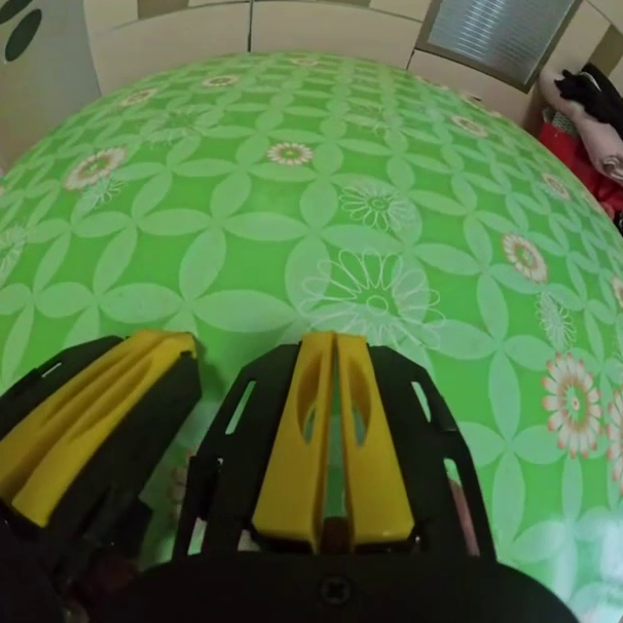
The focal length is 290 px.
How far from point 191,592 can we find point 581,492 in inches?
12.72

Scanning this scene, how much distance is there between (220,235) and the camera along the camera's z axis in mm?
248

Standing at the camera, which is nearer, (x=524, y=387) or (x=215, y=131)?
(x=524, y=387)

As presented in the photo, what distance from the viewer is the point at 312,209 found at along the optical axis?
0.275m

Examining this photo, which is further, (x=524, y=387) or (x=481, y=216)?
(x=481, y=216)

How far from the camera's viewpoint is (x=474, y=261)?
0.267 metres

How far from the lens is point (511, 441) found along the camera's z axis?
0.176m

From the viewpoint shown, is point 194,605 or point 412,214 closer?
point 194,605

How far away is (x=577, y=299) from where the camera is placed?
271mm

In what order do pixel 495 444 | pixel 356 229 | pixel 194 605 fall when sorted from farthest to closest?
1. pixel 356 229
2. pixel 495 444
3. pixel 194 605

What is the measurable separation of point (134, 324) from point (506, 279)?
1.148ft

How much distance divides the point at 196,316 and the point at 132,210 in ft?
0.519

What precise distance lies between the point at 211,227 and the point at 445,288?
0.715 ft

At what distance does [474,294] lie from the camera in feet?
0.802

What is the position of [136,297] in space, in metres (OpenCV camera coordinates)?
(-0.142, -0.017, 0.212)

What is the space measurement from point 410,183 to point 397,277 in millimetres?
154

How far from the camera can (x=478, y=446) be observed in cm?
17.4

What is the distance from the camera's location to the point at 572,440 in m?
0.179

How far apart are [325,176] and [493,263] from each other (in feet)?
0.672

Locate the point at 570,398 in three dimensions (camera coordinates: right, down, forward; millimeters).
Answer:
(257, 73, 200)

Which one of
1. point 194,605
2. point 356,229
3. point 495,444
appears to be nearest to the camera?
point 194,605

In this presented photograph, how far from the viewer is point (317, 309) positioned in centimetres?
21.8

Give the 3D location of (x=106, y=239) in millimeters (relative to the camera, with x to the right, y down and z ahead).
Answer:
(-198, -79, 241)
